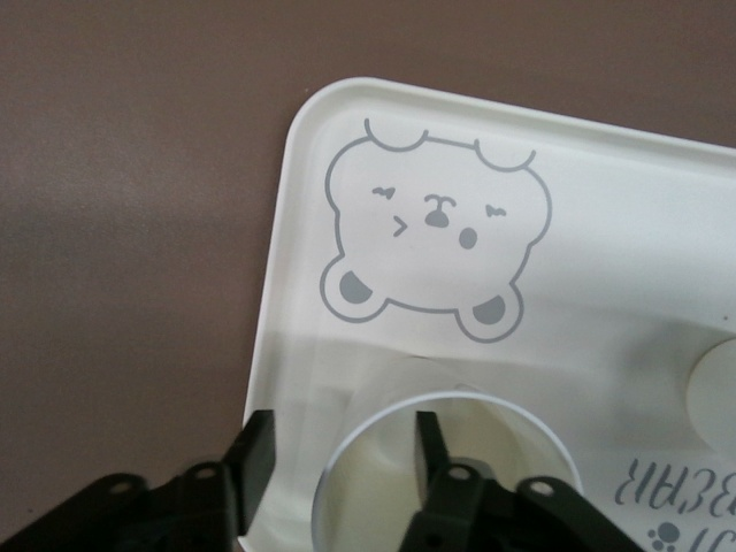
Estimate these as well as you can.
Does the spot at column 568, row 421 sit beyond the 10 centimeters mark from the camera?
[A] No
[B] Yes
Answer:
[B]
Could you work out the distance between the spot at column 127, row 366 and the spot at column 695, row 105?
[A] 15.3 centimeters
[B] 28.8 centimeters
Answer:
[B]
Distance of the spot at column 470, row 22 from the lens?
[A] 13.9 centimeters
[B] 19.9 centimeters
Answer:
[B]
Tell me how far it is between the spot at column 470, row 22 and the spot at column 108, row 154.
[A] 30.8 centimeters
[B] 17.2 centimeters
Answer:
[B]
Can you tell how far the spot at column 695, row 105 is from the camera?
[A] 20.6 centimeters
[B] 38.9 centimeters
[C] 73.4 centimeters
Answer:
[A]
